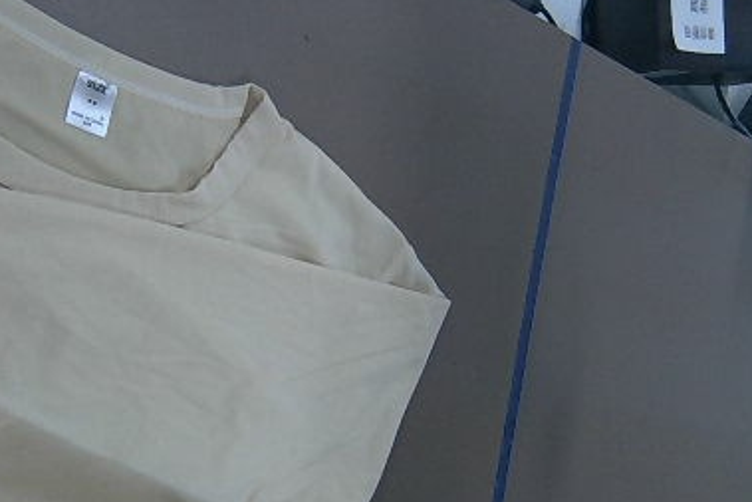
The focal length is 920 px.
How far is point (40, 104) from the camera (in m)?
0.414
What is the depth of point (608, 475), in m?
0.679
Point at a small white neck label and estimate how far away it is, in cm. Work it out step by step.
Position in the image: (92, 100)
Opposite edges: (83, 129), (100, 78)
Apparent span = sqrt((100 - 83)^2 + (129 - 78)^2) = 54 px
Physical span ≈ 2.5 cm
Depth = focal length * physical span / apparent span = 920 * 2.5 / 54 = 42.6 cm
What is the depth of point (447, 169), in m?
0.567
